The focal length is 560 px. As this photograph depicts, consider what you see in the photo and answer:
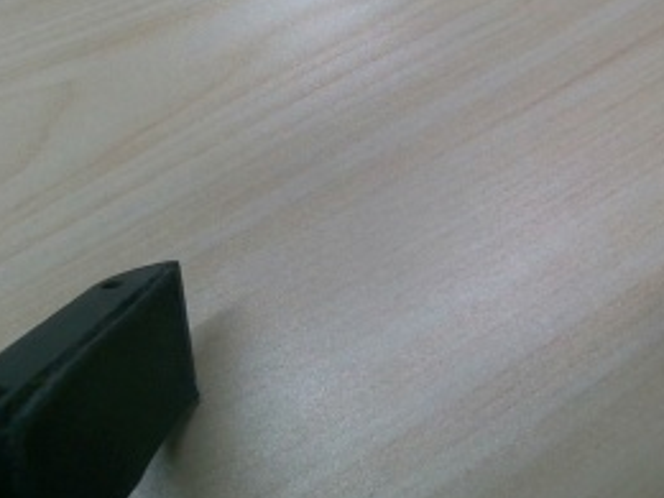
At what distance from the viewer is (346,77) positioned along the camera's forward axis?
13.1 cm

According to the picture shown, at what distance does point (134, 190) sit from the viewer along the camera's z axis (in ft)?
0.404

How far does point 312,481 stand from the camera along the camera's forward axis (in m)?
0.094

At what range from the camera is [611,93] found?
4.75 inches

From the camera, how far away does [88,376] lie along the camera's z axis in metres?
0.068

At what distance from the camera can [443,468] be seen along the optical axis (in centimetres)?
9.2

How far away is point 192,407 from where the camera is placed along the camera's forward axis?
4.01 inches

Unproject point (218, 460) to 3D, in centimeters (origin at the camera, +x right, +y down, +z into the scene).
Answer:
(-1.9, 3.6, 9.8)

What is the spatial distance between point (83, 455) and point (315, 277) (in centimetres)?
5.3

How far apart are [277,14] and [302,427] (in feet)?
0.331

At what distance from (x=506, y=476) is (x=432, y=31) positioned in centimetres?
10.2

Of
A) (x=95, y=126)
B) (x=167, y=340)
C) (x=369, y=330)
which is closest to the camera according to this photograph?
(x=167, y=340)

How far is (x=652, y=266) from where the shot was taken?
0.337ft

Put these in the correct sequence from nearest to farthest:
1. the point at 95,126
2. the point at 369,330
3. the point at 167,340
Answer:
1. the point at 167,340
2. the point at 369,330
3. the point at 95,126

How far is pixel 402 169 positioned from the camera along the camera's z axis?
0.387 feet

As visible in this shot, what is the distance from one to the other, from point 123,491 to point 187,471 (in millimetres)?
25

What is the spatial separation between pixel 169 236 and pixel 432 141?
59 mm

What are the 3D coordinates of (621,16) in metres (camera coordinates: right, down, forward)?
(0.073, -0.059, 0.131)

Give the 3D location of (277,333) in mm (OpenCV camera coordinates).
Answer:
(-10, 16, 106)

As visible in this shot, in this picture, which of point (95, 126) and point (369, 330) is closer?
point (369, 330)

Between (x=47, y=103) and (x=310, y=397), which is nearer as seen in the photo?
(x=310, y=397)

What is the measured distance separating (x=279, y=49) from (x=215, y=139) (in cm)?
2.9

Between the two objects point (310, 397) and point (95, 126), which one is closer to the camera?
point (310, 397)
